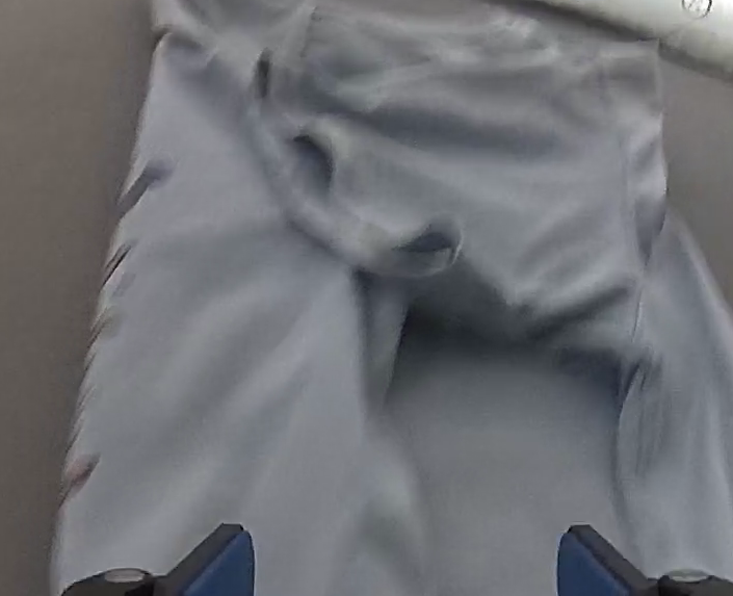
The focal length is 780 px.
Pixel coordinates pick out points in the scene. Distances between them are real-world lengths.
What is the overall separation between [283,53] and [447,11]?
164 mm

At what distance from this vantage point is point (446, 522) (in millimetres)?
262

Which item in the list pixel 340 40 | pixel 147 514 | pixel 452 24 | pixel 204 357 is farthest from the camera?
pixel 452 24

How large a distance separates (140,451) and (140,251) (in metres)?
0.090

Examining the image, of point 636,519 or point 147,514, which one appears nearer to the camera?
point 147,514

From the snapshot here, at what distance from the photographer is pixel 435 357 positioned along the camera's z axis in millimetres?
309

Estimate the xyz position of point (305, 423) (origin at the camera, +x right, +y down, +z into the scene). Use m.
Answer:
(-0.022, 0.044, 0.271)

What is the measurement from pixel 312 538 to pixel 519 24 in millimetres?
401

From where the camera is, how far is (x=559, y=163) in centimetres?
38.6

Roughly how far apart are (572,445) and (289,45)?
27.5cm

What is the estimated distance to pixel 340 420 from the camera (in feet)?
0.905

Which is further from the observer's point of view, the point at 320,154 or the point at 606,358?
the point at 320,154

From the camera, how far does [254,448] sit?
0.851ft

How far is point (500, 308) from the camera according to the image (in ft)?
1.014

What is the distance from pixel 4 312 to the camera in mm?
277

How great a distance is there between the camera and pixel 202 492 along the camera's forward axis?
0.797 ft

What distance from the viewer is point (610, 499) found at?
284 mm

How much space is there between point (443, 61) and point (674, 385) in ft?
0.749

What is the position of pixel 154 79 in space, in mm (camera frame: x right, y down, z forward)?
(-110, -113, 383)

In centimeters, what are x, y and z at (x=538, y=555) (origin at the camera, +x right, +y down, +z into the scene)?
(6.0, 9.1, 26.1)

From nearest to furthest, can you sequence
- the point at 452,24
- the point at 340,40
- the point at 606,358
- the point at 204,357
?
the point at 204,357
the point at 606,358
the point at 340,40
the point at 452,24

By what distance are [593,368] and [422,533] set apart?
4.52 inches

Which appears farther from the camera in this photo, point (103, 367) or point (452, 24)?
point (452, 24)
